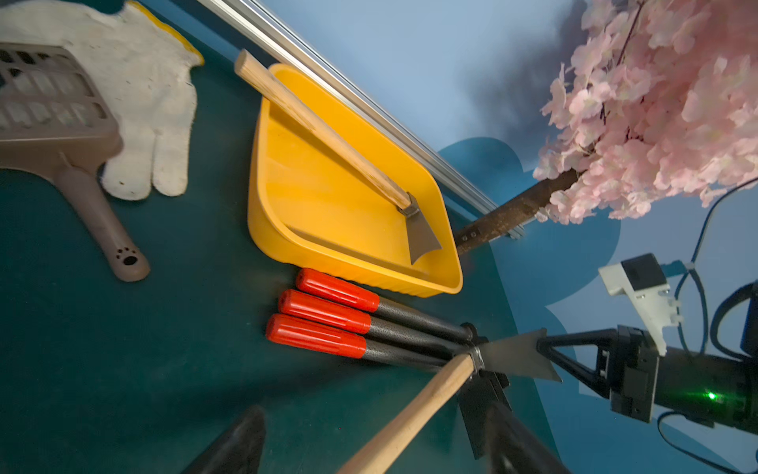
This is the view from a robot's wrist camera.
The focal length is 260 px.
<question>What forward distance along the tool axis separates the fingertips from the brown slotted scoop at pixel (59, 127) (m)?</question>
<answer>roughly 0.144 meters</answer>
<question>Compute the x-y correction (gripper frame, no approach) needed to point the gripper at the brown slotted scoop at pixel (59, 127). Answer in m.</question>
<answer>left 0.222 meters; up 0.081 meters</answer>
